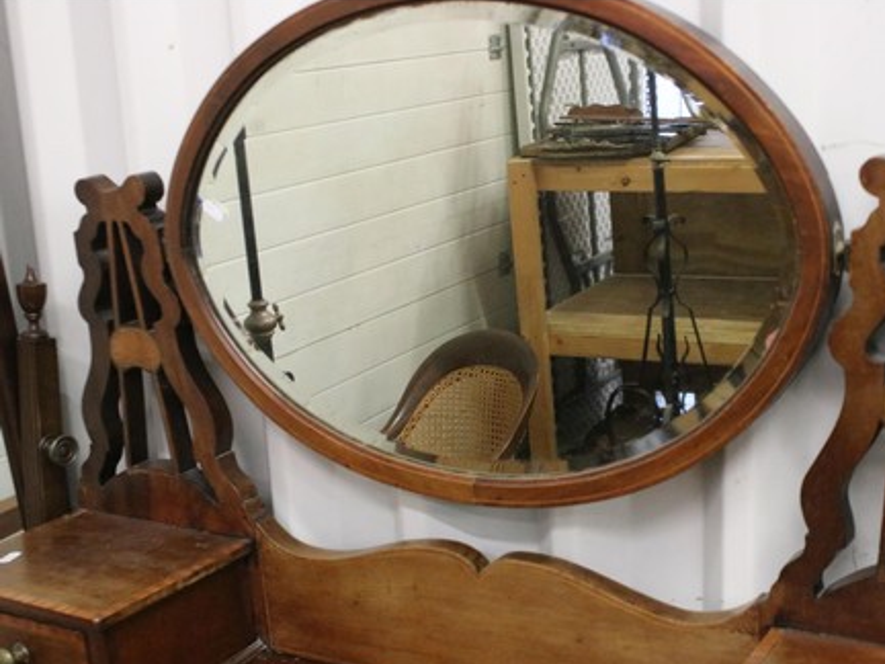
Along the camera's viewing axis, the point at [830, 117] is 192 cm out.
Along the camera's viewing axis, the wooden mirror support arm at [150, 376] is 232 cm out.
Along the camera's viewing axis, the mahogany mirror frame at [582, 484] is 206 cm out.
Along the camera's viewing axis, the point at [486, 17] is 200 cm out.
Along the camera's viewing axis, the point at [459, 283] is 210 cm out.
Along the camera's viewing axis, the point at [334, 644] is 225 cm out.
